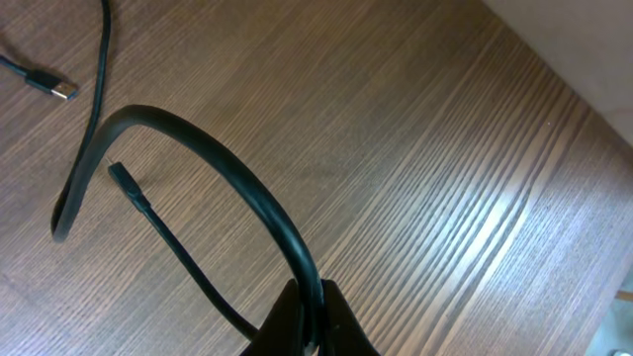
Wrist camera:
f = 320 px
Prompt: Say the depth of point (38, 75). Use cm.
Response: About 26 cm.

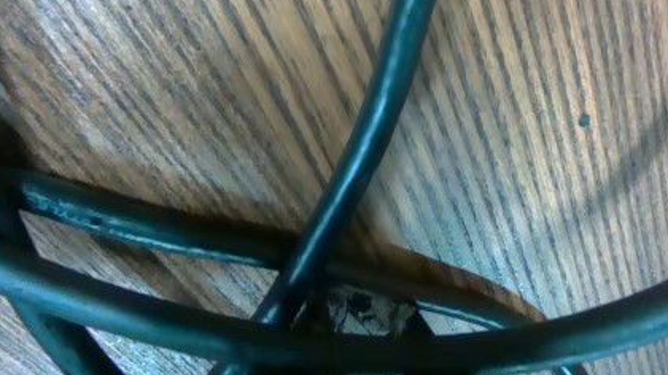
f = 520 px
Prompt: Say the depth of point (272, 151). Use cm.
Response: About 8 cm.

